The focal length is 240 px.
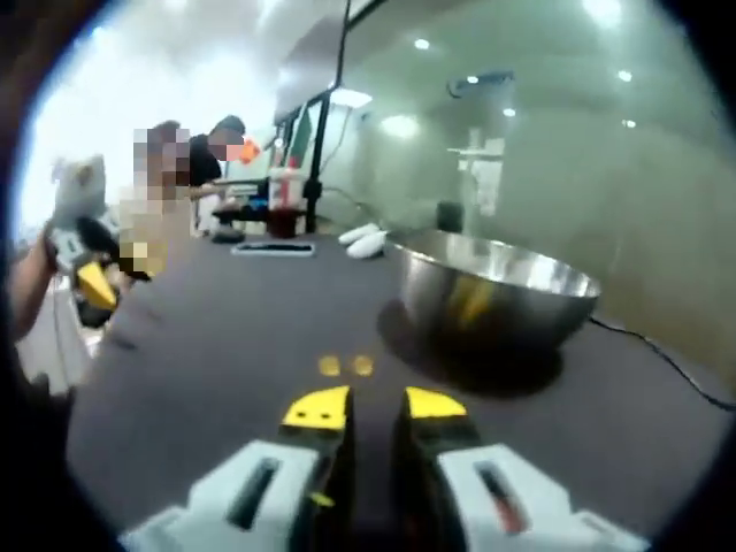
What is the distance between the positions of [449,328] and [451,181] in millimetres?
609

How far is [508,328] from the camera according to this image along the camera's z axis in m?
0.119

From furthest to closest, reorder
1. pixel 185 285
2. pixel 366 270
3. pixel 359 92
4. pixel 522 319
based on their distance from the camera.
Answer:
pixel 359 92, pixel 366 270, pixel 185 285, pixel 522 319

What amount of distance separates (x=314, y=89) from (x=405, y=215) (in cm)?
53.7

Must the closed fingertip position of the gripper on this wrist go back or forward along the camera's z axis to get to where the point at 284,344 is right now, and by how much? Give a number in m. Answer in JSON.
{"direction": "forward", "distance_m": 0.056}

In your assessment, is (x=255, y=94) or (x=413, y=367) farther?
(x=255, y=94)

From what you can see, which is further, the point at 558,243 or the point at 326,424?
the point at 558,243

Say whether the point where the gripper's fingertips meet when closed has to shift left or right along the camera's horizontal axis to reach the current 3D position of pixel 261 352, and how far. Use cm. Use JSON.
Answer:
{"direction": "left", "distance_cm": 10.2}

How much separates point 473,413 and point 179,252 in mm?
570

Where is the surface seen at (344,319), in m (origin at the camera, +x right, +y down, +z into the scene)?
(-0.033, 0.040, 0.240)

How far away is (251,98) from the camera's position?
2026 millimetres

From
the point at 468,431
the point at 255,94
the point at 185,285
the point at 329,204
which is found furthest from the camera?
the point at 255,94

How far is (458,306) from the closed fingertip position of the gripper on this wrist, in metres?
0.053

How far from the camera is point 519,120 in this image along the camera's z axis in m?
0.417

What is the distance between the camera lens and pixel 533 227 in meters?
0.459

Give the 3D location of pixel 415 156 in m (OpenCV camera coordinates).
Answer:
(0.129, -0.412, 0.741)

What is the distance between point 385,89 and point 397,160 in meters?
0.363

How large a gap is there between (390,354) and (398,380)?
0.101ft

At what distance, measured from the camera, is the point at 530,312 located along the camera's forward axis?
0.356 ft

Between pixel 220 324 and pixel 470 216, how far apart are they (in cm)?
62.3

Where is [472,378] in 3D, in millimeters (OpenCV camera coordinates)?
(73, 78, 167)

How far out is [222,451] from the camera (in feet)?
0.264

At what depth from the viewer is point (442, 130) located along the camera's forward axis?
2.045 feet

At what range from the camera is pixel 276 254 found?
425 mm

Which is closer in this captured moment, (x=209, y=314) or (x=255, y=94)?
(x=209, y=314)

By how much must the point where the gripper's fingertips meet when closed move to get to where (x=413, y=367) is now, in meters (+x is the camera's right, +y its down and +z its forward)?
(0.016, 0.013, 0.050)

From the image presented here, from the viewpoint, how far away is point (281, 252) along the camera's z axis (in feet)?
1.388
